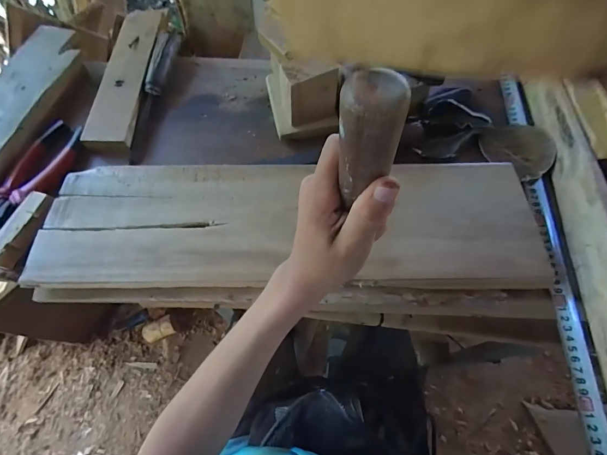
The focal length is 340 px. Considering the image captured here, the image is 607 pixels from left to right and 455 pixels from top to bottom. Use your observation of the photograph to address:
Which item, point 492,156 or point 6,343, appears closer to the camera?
point 492,156

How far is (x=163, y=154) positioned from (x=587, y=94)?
0.568 meters

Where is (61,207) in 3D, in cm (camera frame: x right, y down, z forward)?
(-27.3, -2.2, 38.3)

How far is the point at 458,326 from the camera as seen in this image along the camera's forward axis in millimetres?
463

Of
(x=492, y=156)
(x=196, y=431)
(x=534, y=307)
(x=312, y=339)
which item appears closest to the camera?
(x=196, y=431)

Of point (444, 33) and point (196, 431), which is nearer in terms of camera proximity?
point (444, 33)

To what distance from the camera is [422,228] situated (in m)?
0.377

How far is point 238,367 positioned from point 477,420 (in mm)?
988

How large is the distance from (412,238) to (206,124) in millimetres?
319

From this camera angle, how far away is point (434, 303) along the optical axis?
35.8 cm

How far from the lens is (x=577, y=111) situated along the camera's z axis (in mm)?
433

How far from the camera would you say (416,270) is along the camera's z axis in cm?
36.2

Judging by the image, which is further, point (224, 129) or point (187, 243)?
point (224, 129)

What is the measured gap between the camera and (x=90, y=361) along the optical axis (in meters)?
1.075

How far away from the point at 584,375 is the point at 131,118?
595 mm

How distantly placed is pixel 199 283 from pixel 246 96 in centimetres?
29.6

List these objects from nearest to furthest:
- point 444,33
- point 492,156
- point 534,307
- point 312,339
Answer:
point 444,33, point 534,307, point 492,156, point 312,339

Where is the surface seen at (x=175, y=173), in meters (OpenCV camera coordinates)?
(-0.154, -0.065, 0.407)

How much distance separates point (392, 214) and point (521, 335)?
0.258 metres

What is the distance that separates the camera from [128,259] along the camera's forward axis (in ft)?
1.168

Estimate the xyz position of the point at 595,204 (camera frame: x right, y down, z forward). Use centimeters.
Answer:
(32.1, -2.5, 37.4)

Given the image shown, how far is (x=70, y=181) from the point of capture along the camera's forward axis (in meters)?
0.402

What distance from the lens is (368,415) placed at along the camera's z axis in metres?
0.391
